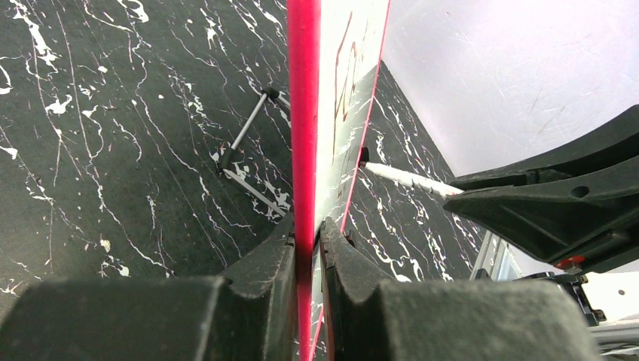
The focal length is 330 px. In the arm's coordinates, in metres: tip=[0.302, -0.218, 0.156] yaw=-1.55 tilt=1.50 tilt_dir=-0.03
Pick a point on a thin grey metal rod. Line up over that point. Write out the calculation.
Thin grey metal rod: pixel (231, 174)
Where the gripper would land: (182, 291)
Offset right in the image ≈ 0.019 m
Offset up in the image ≈ 0.114 m
Image right, in the arm's axes = (cos(yaw), sin(yaw)) = (cos(-1.55), sin(-1.55)) = (0.021, -1.000)
Image up, in the arm's axes = (-sin(yaw), cos(yaw)) = (1.000, 0.021)
Move = offset right × image right + offset up × image up = 0.019 × (0.021, -1.000) + 0.114 × (1.000, 0.021) = (0.114, -0.017) m
Target = tip + move = (0.302, -0.218) + (0.114, -0.017) = (0.416, -0.235) m
Distance to move = √(0.114² + (-0.017)²) = 0.115 m
Lined up to begin with (within 0.02 m)? 0.115 ≥ 0.02, so no
